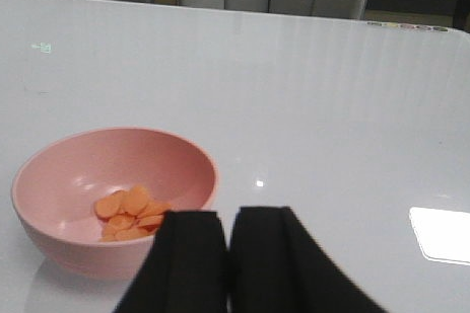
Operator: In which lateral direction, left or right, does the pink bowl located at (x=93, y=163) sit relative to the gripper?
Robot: Left
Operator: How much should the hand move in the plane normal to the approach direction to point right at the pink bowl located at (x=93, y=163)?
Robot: 100 millimetres to the left and 103 millimetres down
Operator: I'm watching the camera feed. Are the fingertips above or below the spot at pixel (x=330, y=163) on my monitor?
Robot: Below
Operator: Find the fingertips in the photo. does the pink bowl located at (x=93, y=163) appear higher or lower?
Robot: Higher
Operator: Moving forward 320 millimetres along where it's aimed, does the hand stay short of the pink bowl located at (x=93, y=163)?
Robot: No
